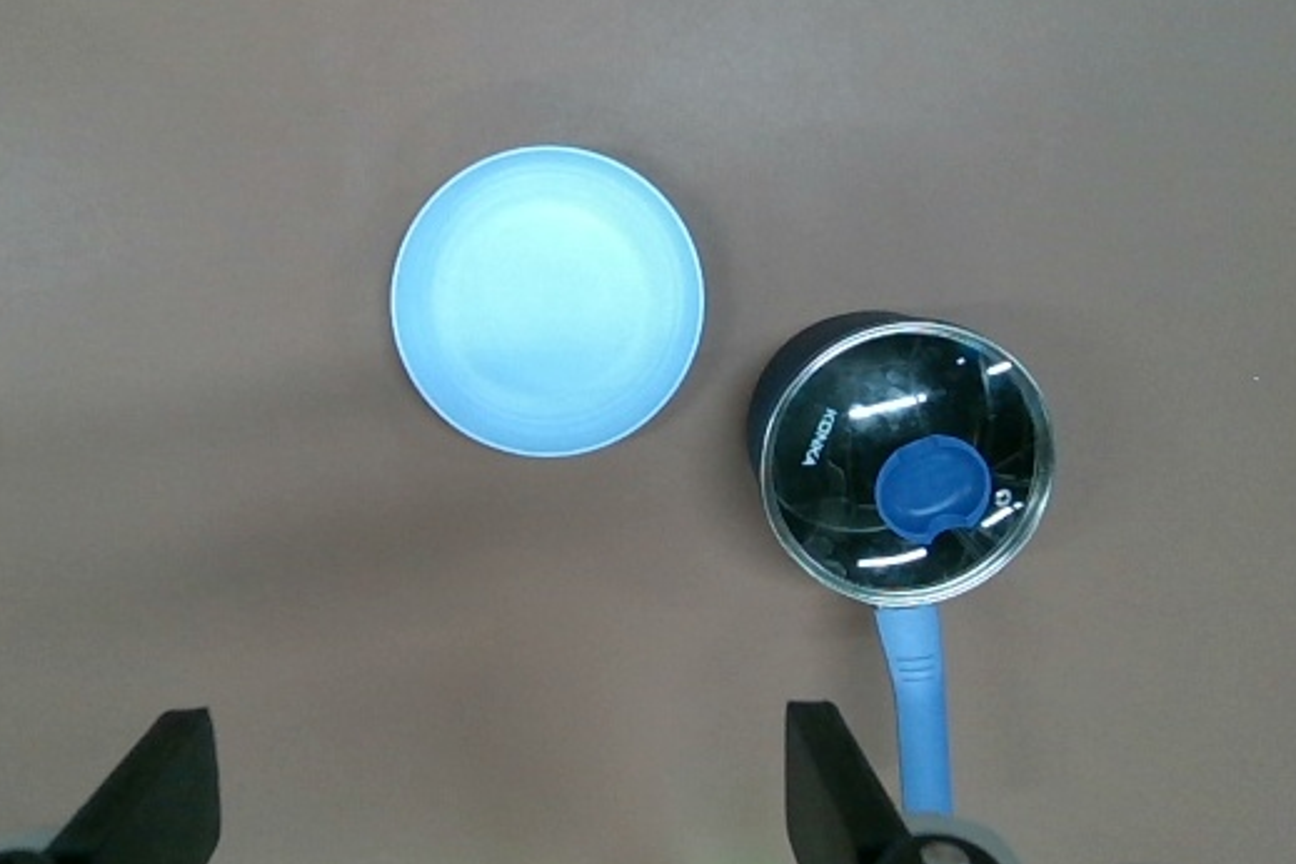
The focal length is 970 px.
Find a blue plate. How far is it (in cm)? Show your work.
Location: (545, 273)
Edge pixels: (393, 302), (702, 302)
Apparent size = 702 - 393 = 309 px
True size ~ 20.0 cm
Depth = focal length * true size / apparent size = 970 * 20.0 / 309 = 62.8 cm
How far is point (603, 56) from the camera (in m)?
0.616
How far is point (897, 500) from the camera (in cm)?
53.9
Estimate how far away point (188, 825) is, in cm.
13.8
